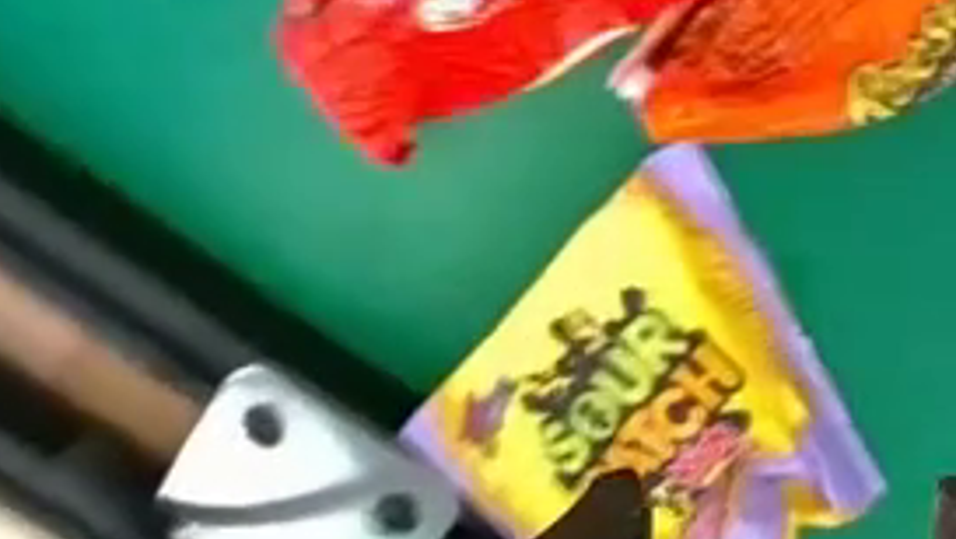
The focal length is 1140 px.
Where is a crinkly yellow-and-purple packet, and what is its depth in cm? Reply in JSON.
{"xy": [646, 372], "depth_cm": 19.9}
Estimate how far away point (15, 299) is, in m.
0.225
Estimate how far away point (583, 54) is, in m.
0.188
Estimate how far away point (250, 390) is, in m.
0.212
